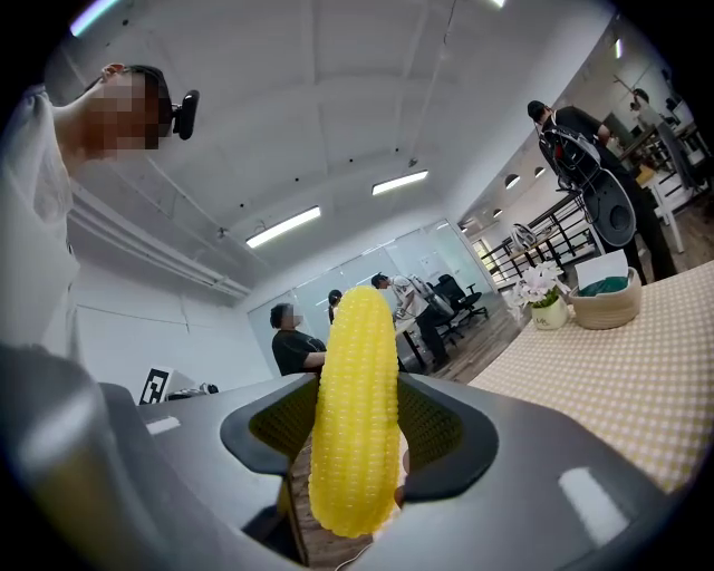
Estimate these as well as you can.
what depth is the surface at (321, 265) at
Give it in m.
3.40 m.
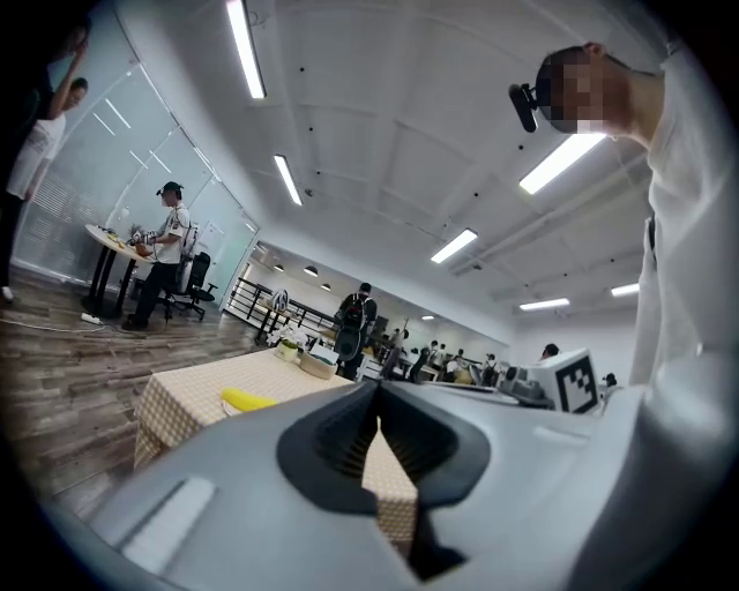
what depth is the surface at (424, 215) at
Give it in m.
3.46 m.
